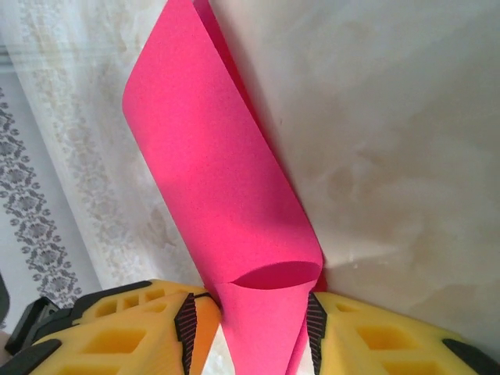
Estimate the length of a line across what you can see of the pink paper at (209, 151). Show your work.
Actual size ≈ 13.4 cm
Edges: (155, 27), (298, 356)
Apparent size = sqrt((298 - 155)^2 + (356 - 27)^2) = 359 px
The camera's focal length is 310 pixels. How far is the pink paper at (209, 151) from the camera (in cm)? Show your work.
Distance = focal length * actual size / apparent size = 310 * 13.4 / 359 = 11.6 cm
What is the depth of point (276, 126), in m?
0.087
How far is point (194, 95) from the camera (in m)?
0.111
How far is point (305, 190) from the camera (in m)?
0.086
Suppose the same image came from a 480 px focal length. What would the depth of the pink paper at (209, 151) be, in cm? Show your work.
Distance = focal length * actual size / apparent size = 480 * 13.4 / 359 = 17.9 cm
